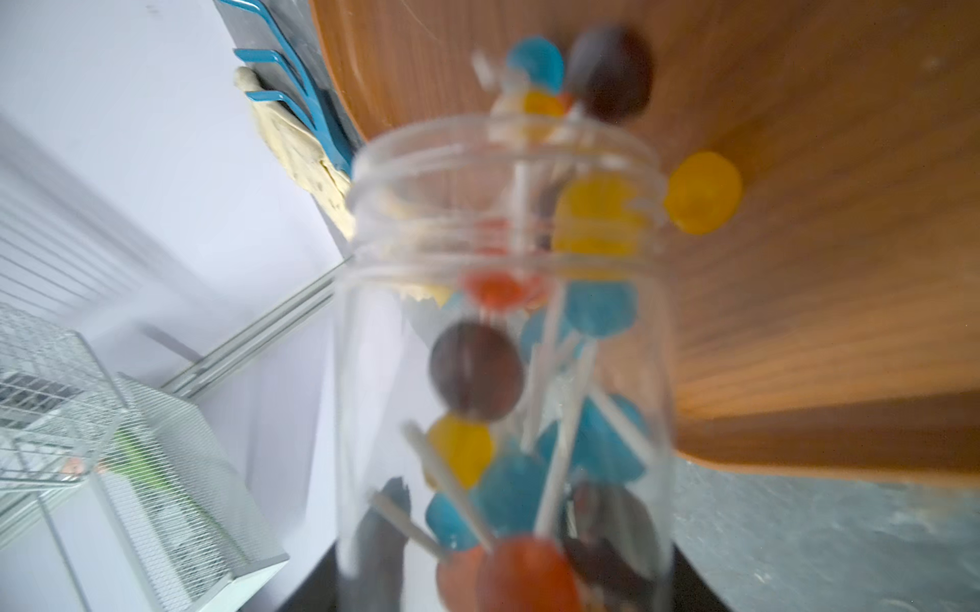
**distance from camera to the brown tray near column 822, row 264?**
The brown tray near column 822, row 264 has a depth from the camera of 70 mm.

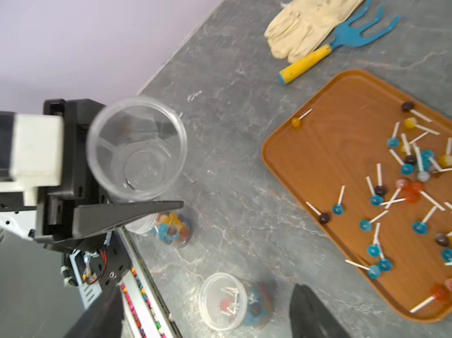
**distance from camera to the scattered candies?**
The scattered candies has a depth from the camera of 373 mm.

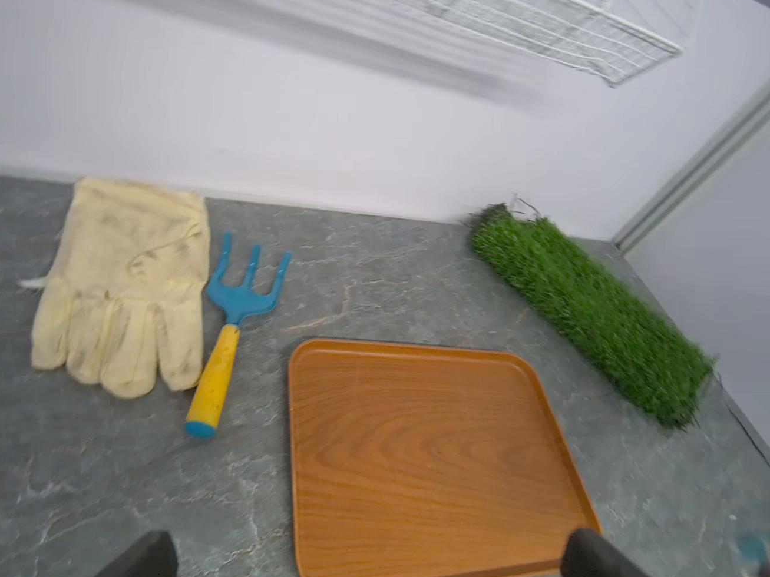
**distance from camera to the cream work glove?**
The cream work glove has a depth from the camera of 374 mm.

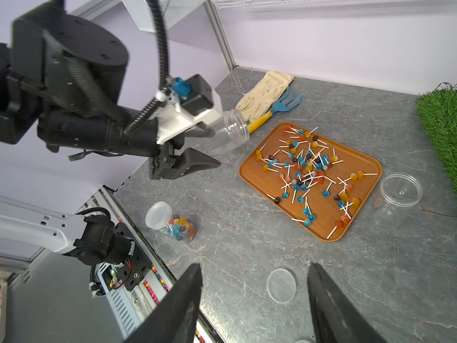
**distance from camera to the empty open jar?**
The empty open jar has a depth from the camera of 294 mm.

